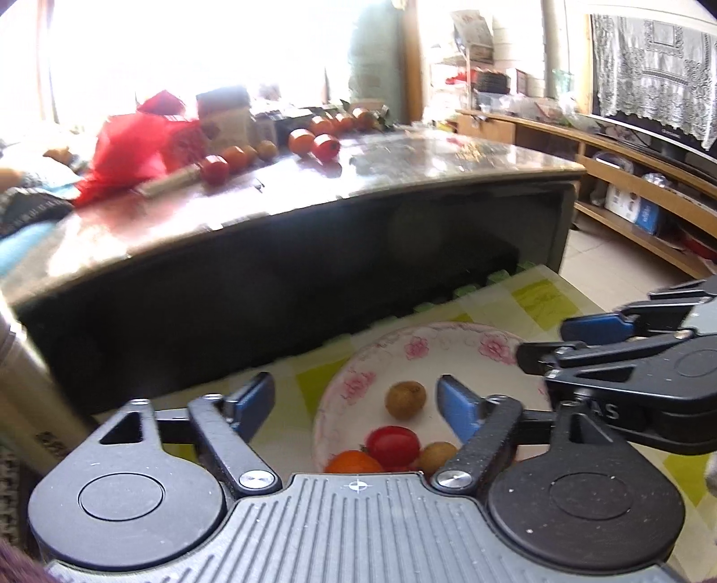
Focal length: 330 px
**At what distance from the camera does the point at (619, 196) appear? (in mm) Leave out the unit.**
906

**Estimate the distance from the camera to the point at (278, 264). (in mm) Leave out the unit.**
231

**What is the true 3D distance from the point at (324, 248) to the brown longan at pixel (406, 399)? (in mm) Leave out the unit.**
120

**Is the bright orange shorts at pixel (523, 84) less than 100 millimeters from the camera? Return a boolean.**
bright orange shorts not visible

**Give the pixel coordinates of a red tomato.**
(393, 443)

